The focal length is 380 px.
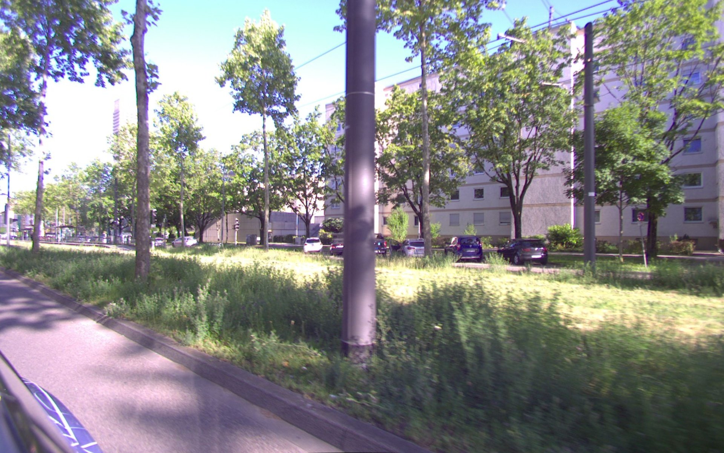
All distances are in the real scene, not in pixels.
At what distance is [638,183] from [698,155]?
18.6 meters

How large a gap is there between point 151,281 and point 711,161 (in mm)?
39508

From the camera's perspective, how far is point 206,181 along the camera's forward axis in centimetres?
6220

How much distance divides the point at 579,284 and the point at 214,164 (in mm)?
59005

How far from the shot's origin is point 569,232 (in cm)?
3101

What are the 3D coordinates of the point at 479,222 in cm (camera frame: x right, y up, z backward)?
(1362, 28, -4157)

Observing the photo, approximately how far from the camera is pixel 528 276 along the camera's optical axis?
11477 mm

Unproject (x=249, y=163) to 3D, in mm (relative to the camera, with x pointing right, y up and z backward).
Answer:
(-13471, 7517, -47363)

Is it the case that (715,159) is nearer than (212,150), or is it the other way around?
(715,159)

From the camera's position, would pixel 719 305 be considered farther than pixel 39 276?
No

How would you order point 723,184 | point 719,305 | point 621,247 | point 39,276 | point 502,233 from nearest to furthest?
point 719,305 < point 39,276 < point 723,184 < point 621,247 < point 502,233

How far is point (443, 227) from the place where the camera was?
44.2 metres

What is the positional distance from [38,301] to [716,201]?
4134cm

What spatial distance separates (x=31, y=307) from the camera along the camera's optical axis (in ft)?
25.7

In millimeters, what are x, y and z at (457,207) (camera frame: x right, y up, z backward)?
(11590, 2026, -43187)

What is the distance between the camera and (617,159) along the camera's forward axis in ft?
58.4

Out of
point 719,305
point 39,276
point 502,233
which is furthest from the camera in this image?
point 502,233

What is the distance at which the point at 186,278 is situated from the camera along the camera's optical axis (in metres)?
9.27

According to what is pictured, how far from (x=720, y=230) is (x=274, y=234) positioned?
55.0 m

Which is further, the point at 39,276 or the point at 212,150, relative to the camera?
the point at 212,150

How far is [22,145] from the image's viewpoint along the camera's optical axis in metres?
35.2

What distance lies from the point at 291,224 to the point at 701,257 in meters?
58.9

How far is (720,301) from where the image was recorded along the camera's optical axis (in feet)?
25.0
